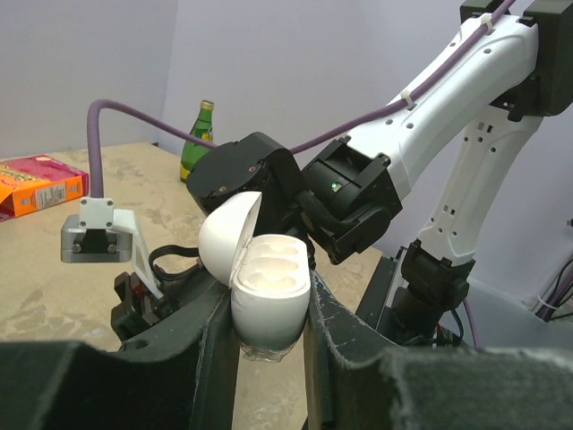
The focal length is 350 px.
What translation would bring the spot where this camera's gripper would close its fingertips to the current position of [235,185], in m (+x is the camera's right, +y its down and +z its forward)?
(-0.025, -0.043, 0.060)

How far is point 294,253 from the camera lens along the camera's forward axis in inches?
4.78

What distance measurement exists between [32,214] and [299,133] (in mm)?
548

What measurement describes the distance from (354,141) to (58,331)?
0.360 metres

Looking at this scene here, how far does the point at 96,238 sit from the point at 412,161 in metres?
0.242

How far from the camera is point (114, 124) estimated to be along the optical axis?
847 millimetres

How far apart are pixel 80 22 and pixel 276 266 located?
0.798 m

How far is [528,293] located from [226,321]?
32.55 inches

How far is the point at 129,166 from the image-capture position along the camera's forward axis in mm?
788

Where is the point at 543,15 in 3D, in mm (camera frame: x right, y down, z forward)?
(205, -165, 282)

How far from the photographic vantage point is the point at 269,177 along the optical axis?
0.729ft

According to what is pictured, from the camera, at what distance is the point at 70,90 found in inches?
28.11

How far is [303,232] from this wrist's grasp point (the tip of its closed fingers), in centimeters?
12.3

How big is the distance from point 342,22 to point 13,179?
66.3 centimetres

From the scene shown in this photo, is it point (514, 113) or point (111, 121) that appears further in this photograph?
point (111, 121)

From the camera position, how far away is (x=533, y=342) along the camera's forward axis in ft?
1.996

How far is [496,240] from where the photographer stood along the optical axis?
719 mm

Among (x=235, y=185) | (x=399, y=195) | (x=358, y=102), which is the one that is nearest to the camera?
(x=235, y=185)

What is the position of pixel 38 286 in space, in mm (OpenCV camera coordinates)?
(-302, 81, 412)

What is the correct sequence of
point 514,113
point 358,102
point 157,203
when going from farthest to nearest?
point 358,102, point 157,203, point 514,113

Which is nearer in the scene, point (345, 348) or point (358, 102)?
point (345, 348)

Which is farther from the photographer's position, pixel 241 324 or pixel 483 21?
pixel 483 21

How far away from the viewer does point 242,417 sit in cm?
34.3

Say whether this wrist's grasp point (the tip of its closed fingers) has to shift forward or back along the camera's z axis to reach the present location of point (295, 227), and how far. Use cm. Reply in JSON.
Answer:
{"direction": "forward", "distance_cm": 11.2}

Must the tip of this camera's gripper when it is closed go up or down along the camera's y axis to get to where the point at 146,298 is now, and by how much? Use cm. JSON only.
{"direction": "down", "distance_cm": 3.0}

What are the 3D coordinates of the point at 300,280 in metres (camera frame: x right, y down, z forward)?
(0.002, 0.019, 0.105)

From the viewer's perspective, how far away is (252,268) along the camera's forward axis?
109 mm
